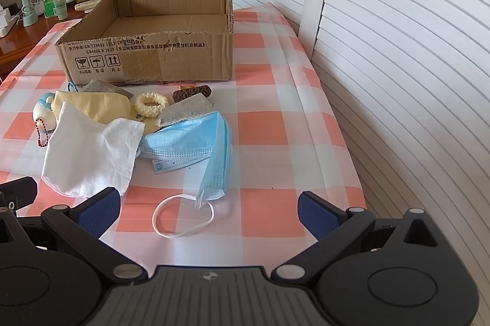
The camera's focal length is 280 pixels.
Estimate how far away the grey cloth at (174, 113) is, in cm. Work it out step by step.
Actual size: about 5.9 cm
Edges: (156, 121), (208, 101)
Apparent size = sqrt((208 - 156)^2 + (121 - 101)^2) = 56 px
Depth = focal length * actual size / apparent size = 280 * 5.9 / 56 = 29.5 cm
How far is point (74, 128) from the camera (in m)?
0.274
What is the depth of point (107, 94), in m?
0.325
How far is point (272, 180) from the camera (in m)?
0.270
